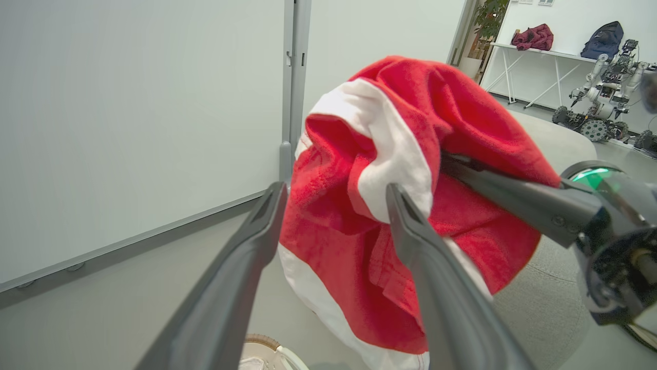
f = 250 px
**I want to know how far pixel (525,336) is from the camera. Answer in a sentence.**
I'd estimate 13.2 in.

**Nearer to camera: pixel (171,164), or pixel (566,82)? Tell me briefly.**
Pixel (171,164), it seems.

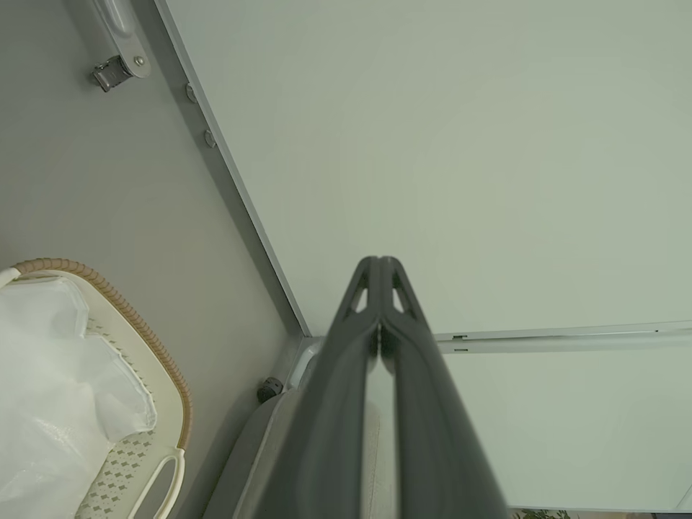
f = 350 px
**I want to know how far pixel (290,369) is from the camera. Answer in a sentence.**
I'd estimate 36.3 in.

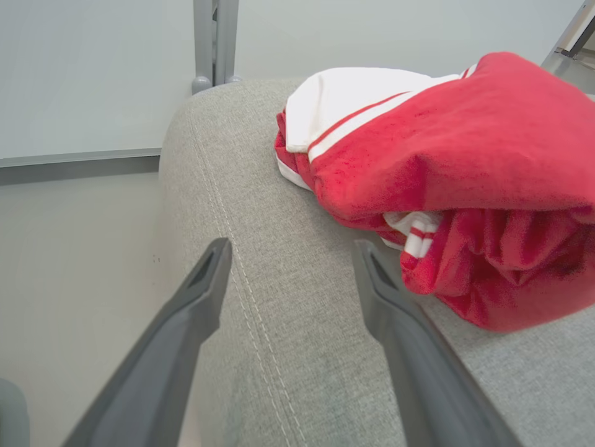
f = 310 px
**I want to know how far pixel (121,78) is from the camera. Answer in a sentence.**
I'd estimate 21.2 in.

